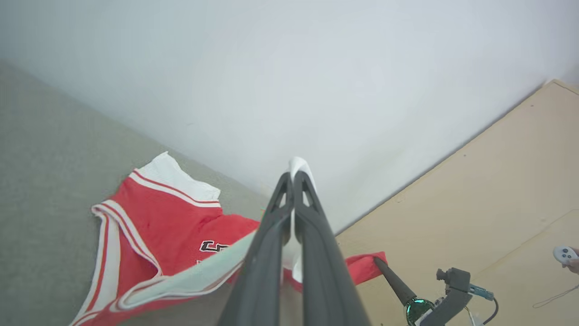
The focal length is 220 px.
Query: distance camera pixel (64, 224)
Reply in plain English.
Result: The scene depth at pixel (64, 224) is 24 cm.
Query: distance camera pixel (346, 78)
Reply in plain English.
Result: The scene depth at pixel (346, 78) is 73 cm.
Query: distance camera pixel (240, 128)
Reply in plain English.
Result: The scene depth at pixel (240, 128) is 67 cm.
Query: distance camera pixel (63, 106)
Reply in plain English.
Result: The scene depth at pixel (63, 106) is 34 cm.
Query: distance camera pixel (239, 143)
Reply in plain English.
Result: The scene depth at pixel (239, 143) is 70 cm.
